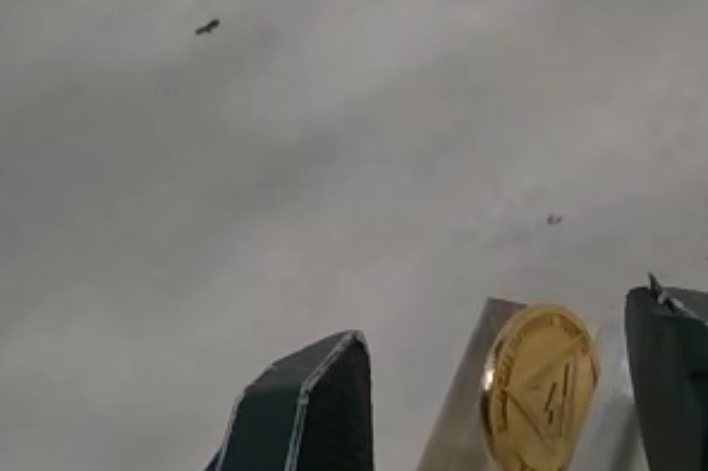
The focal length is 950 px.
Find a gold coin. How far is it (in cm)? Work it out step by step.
Position in the image: (544, 366)
Opposite edges: (484, 380), (584, 414)
Size in pixels = sqrt((584 - 484)^2 + (414 - 380)^2) = 106 px
Physical size: about 1.3 cm
Depth = focal length * physical size / size in pixels = 950 * 1.3 / 106 = 11.7 cm
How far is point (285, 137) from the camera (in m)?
0.187
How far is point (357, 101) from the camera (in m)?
0.187
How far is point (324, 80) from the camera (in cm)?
19.3
